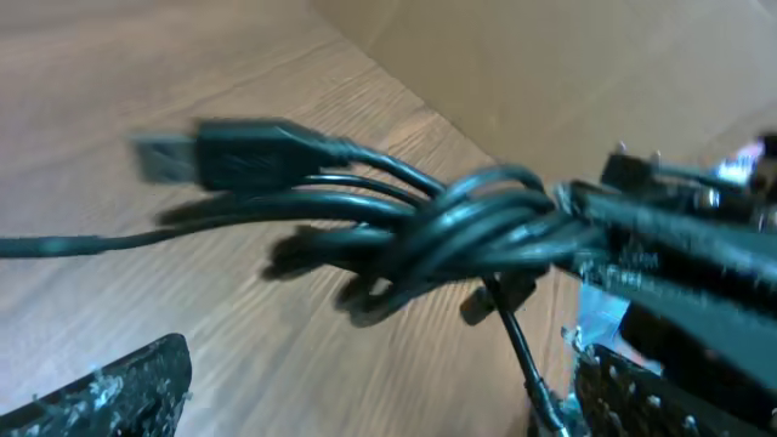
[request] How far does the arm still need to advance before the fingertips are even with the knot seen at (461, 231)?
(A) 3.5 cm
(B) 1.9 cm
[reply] (B) 1.9 cm
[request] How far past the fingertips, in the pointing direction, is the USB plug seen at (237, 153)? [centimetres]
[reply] 2.0 cm
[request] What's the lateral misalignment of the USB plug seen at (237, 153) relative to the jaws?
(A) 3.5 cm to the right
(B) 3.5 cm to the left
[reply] (B) 3.5 cm to the left
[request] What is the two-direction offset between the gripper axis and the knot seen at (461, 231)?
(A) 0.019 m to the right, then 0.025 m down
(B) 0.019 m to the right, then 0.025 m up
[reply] (B) 0.019 m to the right, then 0.025 m up
